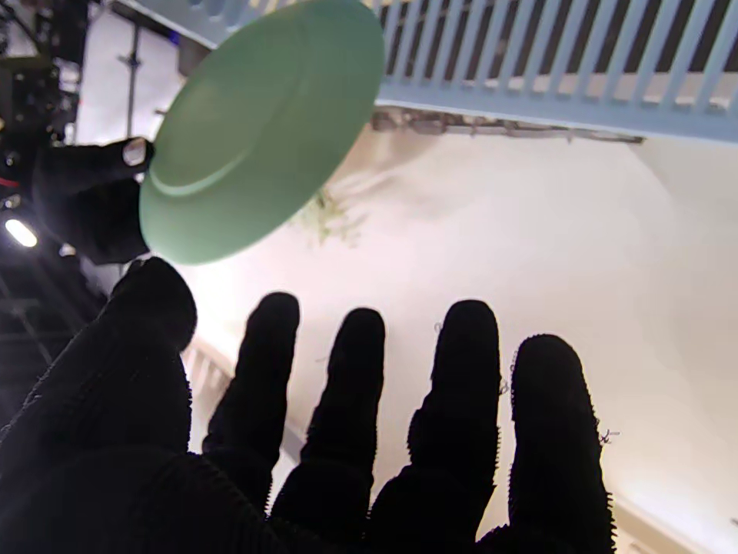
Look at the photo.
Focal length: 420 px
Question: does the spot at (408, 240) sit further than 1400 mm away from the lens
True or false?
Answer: false

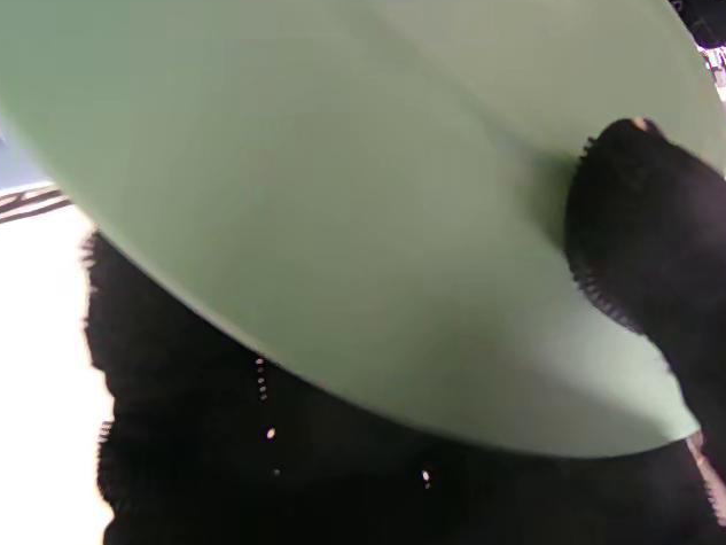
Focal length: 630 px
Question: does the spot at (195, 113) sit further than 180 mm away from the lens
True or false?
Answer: false

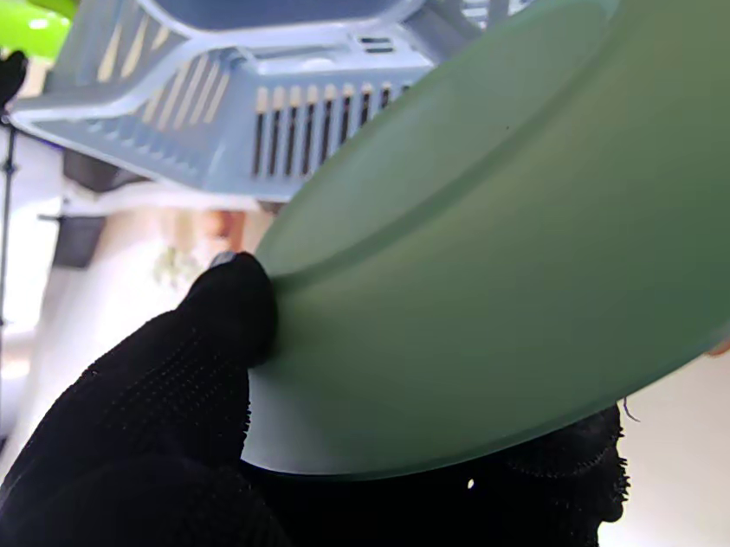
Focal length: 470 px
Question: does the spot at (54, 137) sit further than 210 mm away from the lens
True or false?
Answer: true

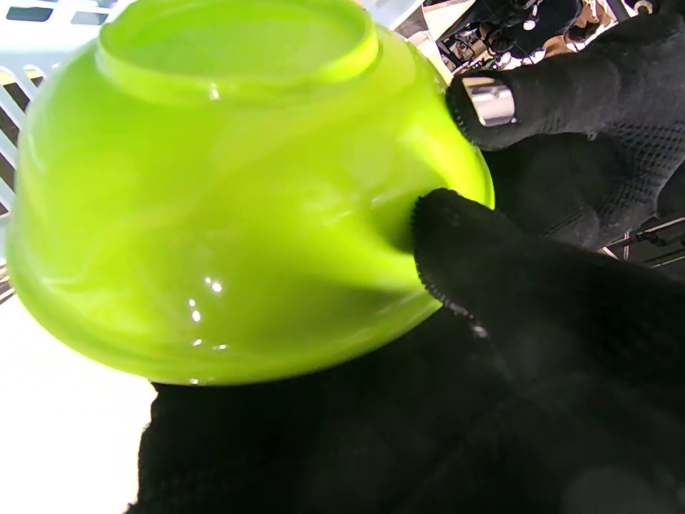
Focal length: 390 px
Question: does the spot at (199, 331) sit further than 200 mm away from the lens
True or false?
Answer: false

